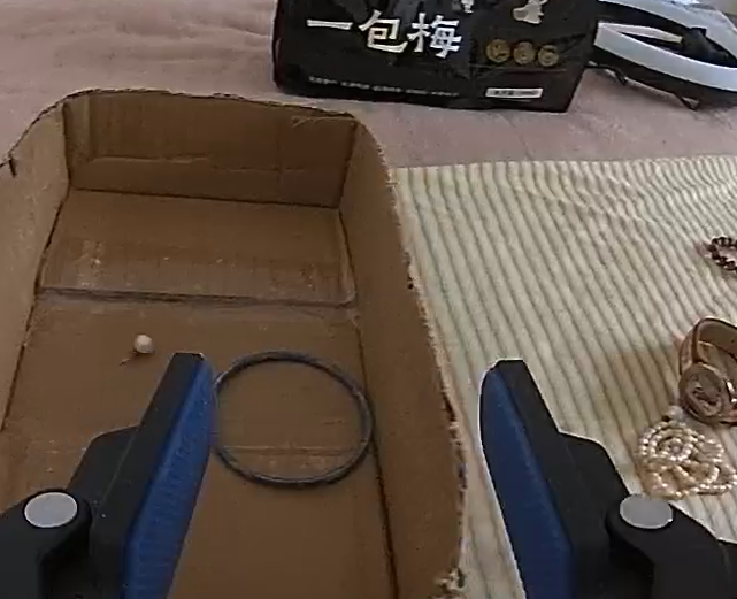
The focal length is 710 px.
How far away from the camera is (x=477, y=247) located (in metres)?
0.396

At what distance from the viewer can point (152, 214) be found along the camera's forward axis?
1.186 feet

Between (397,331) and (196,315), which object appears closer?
(397,331)

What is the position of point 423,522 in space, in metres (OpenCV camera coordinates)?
(0.019, 0.077, 0.235)

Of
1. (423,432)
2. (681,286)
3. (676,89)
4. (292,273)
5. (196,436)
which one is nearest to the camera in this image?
(196,436)

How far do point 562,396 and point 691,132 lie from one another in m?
0.337

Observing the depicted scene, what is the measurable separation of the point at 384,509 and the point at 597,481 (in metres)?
0.194

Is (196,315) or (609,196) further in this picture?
(609,196)

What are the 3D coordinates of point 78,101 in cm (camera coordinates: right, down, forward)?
(-14.8, -9.8, 33.0)

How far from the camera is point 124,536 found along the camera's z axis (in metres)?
0.077

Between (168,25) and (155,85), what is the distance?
3.72 inches

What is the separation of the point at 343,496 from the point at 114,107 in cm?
22.3

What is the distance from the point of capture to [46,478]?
24.9 cm

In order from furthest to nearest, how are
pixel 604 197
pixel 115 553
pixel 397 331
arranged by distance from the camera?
pixel 604 197 → pixel 397 331 → pixel 115 553

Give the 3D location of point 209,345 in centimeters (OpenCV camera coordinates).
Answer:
(-7.1, 2.1, 31.2)

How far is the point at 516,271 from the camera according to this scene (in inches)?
15.28

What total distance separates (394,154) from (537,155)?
0.345 feet

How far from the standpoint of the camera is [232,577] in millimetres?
240

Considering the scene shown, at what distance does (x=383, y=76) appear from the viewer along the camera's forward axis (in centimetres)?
48.7

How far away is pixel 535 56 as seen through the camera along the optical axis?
49.1cm

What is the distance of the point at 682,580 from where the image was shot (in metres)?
0.069

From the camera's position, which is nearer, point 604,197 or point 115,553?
point 115,553

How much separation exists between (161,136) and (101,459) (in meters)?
0.295
